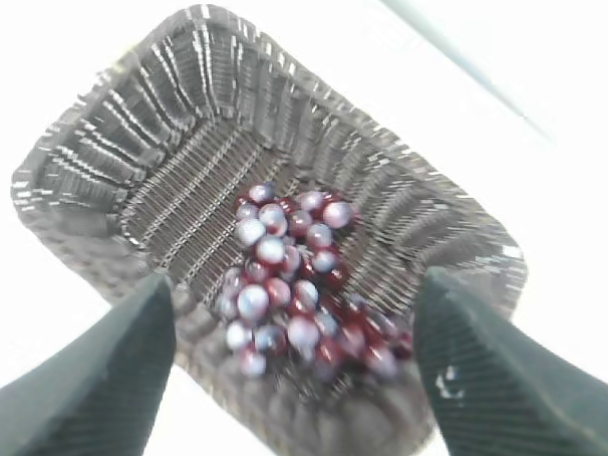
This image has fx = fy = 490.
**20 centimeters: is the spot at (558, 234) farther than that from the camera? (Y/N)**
Y

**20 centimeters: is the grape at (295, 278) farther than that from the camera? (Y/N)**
Y

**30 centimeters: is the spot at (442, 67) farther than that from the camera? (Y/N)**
Y

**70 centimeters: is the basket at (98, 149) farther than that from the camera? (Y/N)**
N

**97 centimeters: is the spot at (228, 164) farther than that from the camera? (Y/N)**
N

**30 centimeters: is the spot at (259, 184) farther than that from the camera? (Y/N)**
Y

